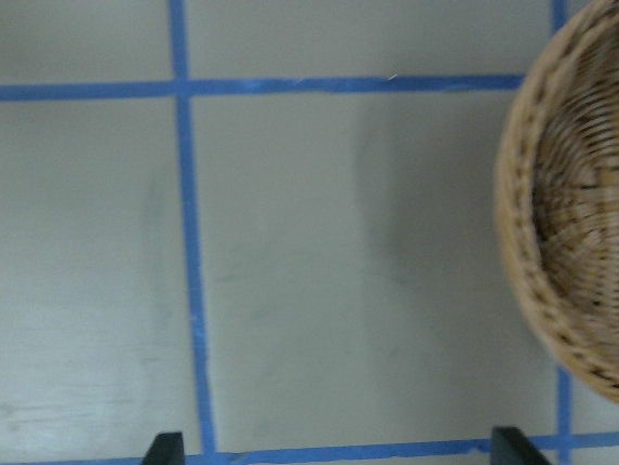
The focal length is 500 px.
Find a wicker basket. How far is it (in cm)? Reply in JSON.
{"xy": [569, 154], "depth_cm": 31.3}
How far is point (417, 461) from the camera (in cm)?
33.3
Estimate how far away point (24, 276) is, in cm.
30.9
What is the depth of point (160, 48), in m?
0.30
